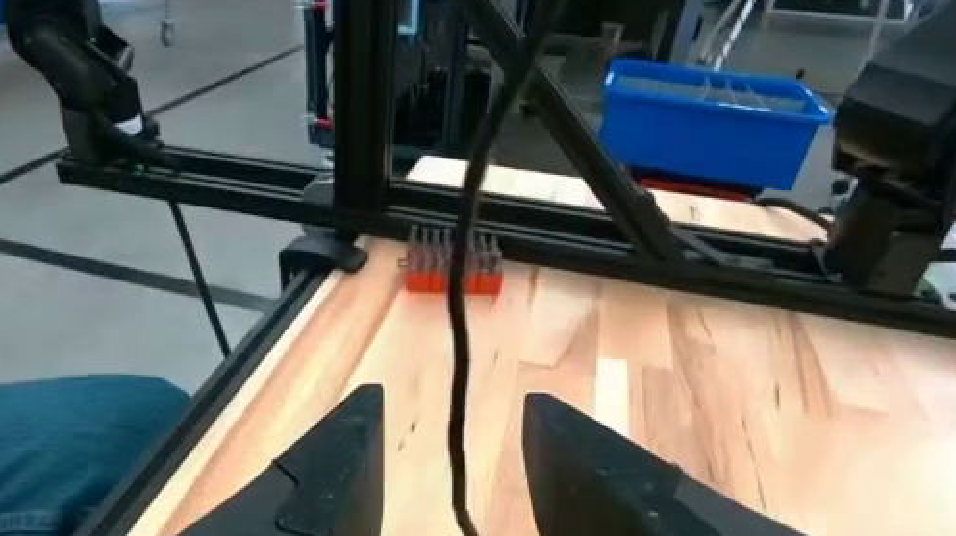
What's the camera's distance to the red bit holder near [427, 250] (centimetres)? Roughly is fine.
Answer: 44 centimeters
